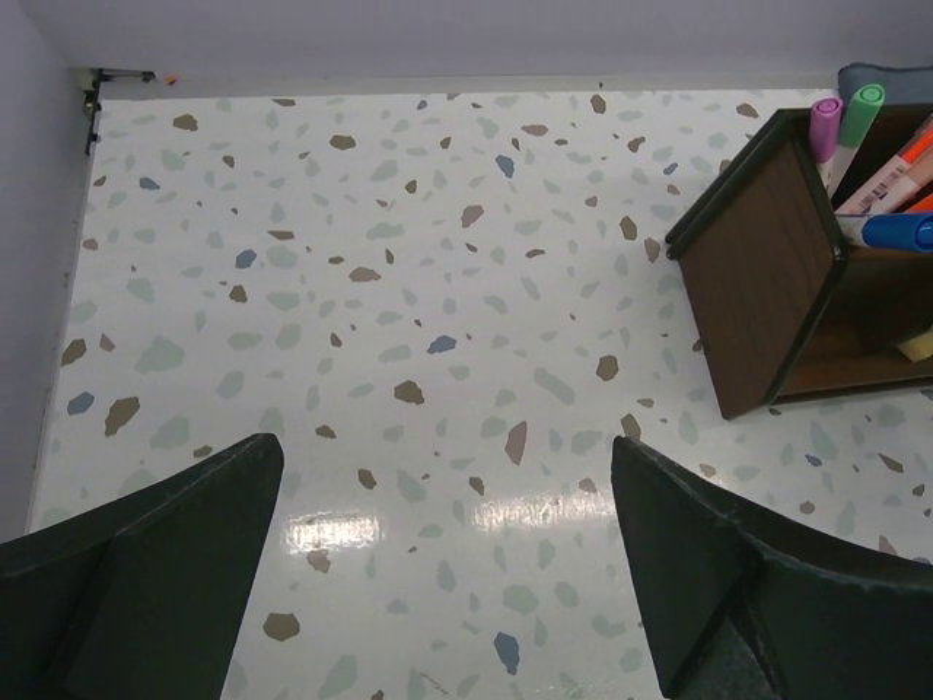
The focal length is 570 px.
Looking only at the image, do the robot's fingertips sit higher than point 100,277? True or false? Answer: False
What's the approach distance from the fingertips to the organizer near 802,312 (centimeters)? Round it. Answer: About 13 centimeters
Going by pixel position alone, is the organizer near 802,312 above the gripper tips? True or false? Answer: True
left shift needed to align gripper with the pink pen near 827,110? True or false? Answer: False
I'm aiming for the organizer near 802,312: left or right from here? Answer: Right
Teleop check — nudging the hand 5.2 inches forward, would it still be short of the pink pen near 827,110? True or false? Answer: True
